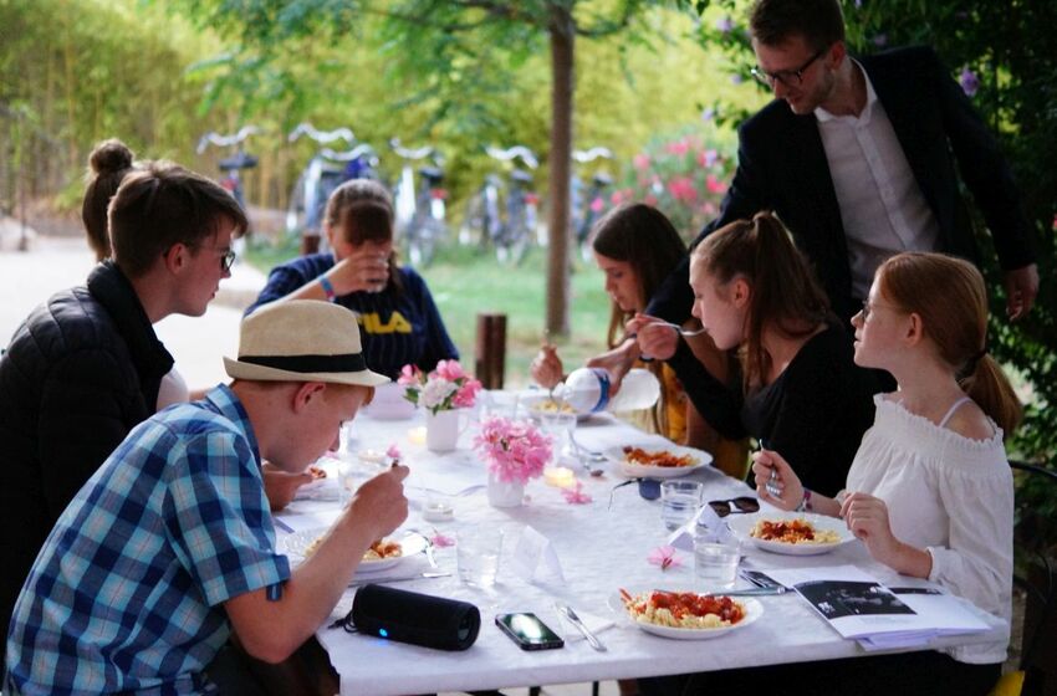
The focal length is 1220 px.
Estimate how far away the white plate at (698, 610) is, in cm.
186.3
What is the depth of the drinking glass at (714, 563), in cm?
209.0
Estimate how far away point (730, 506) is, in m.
2.584
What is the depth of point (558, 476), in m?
2.859
